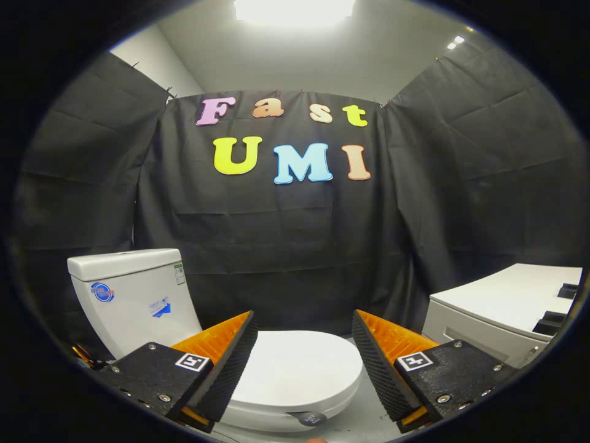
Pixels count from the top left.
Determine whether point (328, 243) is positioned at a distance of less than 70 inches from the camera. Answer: yes
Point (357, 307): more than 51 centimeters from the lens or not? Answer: yes
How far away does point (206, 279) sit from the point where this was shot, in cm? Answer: 103.4
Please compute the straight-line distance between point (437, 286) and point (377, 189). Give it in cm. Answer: 83.9
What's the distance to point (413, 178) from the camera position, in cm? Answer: 108.6
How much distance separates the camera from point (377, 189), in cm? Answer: 131.3
